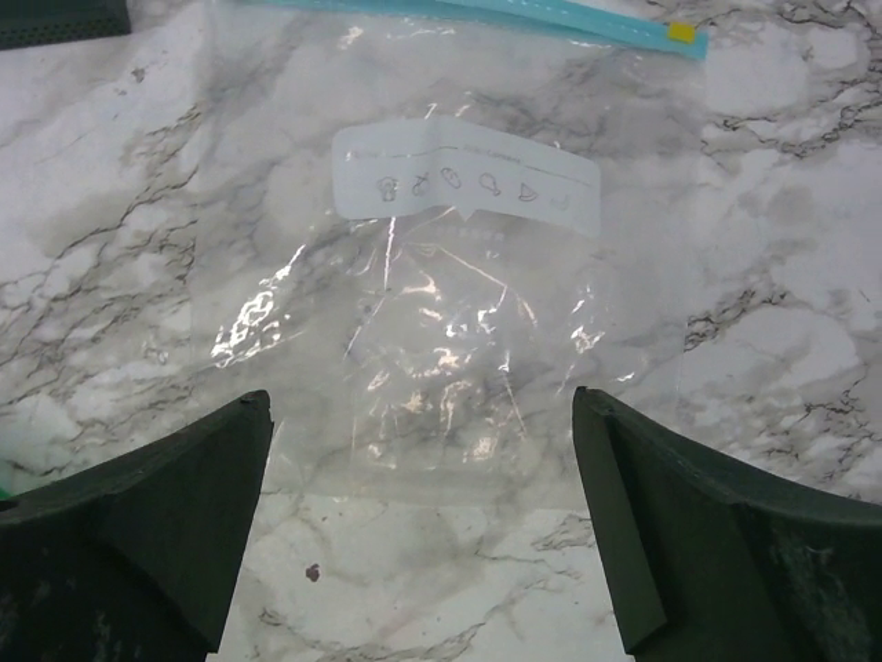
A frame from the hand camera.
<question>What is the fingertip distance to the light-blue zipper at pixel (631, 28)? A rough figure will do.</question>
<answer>0.26 metres.</answer>
